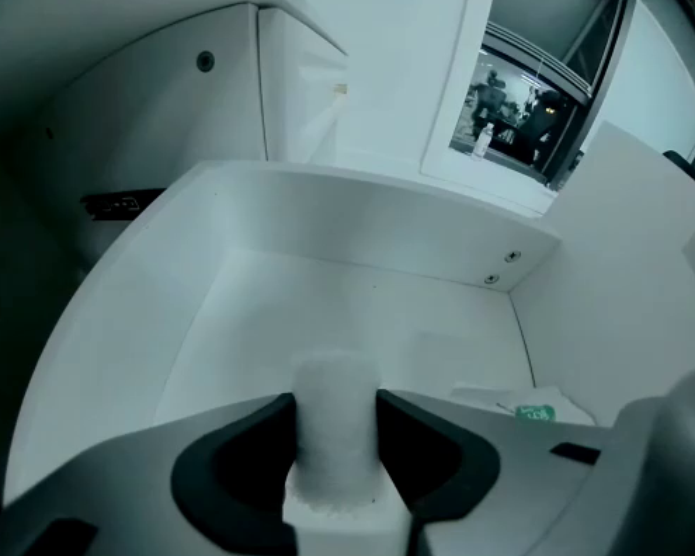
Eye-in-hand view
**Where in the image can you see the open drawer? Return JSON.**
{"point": [355, 225]}

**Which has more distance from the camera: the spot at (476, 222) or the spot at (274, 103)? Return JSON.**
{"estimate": "spot at (476, 222)"}

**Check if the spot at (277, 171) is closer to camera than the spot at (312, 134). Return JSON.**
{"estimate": true}

